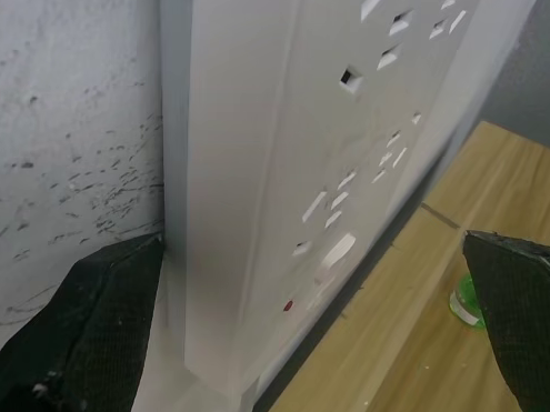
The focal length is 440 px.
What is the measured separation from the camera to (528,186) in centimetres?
52.0

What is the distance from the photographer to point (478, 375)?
0.340 metres

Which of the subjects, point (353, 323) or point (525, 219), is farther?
point (525, 219)

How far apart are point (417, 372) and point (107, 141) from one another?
1.066ft

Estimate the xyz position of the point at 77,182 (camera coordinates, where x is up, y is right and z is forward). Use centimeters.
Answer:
(0.4, -3.7, 8.3)

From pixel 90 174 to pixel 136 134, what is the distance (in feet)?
0.038

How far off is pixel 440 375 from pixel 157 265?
12.50 inches

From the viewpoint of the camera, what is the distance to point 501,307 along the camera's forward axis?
0.084 meters

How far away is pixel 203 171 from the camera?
89 millimetres

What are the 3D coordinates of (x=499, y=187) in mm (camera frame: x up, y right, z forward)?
(22, 264, 513)

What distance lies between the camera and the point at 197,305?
11.3 cm

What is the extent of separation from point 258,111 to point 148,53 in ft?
0.074

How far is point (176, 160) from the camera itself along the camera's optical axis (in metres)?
0.091

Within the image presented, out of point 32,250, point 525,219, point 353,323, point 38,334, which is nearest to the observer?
point 38,334

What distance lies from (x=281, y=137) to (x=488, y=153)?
553 millimetres

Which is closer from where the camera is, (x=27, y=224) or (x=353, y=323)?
(x=27, y=224)

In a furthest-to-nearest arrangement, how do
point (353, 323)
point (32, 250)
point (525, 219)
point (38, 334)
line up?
1. point (525, 219)
2. point (353, 323)
3. point (32, 250)
4. point (38, 334)

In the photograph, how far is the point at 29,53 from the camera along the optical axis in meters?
0.065

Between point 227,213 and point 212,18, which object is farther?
point 227,213

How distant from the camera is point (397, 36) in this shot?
102mm

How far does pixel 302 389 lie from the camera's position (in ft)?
1.069

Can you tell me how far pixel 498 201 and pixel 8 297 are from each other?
0.509 m

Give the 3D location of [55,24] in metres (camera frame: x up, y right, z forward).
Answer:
(0.027, -0.033, 0.065)
